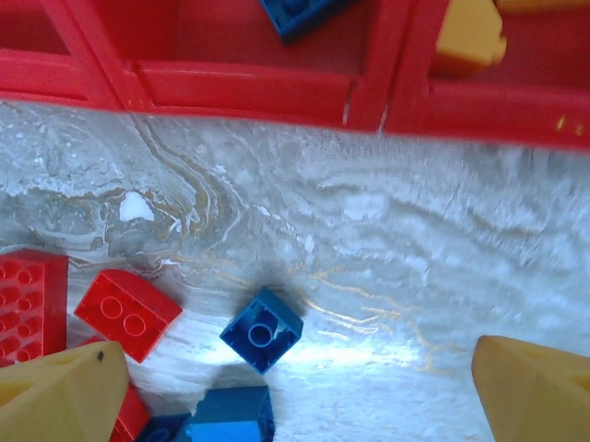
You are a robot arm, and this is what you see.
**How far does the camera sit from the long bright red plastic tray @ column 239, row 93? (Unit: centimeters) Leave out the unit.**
15.6

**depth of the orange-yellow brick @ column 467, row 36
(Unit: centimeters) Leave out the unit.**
14.7

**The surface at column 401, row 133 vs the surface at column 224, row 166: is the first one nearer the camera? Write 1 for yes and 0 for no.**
1

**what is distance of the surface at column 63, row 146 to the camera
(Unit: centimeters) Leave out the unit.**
21.1

